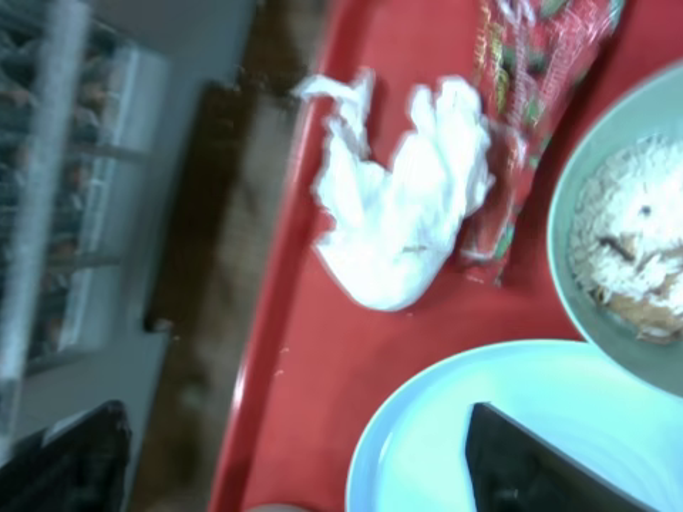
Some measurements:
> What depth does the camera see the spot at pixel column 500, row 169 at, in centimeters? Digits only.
21.0
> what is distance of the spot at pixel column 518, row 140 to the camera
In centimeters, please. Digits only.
20.9
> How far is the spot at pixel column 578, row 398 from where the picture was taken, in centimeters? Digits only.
21.8
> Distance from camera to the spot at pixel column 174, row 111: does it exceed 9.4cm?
Yes
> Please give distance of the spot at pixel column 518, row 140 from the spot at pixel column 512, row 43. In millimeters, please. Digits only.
43
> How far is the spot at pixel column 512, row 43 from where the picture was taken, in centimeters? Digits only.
20.9
